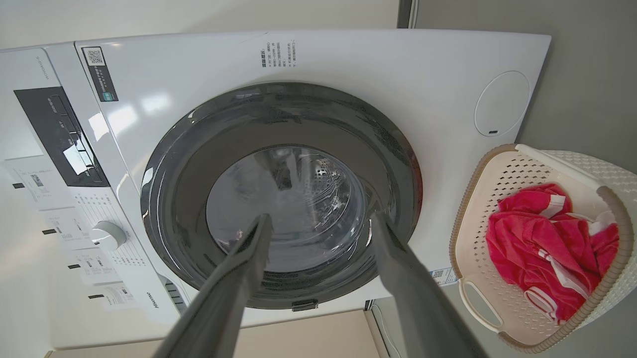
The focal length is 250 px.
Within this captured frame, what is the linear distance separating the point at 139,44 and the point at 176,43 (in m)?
0.050

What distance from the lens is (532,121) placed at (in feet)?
1.468

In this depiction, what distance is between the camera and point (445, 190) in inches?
19.61

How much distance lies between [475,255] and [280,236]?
1.352 feet

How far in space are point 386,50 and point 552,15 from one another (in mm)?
300

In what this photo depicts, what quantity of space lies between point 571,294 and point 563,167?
0.223 meters

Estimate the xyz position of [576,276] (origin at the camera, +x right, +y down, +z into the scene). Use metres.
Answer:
(0.375, 0.114, 0.338)

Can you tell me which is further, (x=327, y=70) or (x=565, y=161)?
(x=327, y=70)

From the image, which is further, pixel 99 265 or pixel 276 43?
pixel 99 265

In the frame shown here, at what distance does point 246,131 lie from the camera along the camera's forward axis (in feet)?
1.192

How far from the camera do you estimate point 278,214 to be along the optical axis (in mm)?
521

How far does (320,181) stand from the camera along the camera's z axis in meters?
0.490

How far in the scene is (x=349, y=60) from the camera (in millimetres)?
360

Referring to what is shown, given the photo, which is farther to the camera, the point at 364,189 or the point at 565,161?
the point at 364,189

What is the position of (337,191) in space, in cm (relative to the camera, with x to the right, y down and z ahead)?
(3.7, -1.4, 50.2)

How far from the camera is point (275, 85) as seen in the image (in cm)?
33.4

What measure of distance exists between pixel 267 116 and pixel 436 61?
0.903 feet

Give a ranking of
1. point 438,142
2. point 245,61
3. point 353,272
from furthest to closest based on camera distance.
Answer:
point 353,272
point 438,142
point 245,61

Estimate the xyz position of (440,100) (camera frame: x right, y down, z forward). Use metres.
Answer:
(0.204, -0.165, 0.408)

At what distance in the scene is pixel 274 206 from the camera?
1.681 feet

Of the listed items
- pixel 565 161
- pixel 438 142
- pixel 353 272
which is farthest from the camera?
pixel 353 272

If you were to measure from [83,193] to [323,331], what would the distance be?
126.9cm

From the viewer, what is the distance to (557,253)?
34.3 cm
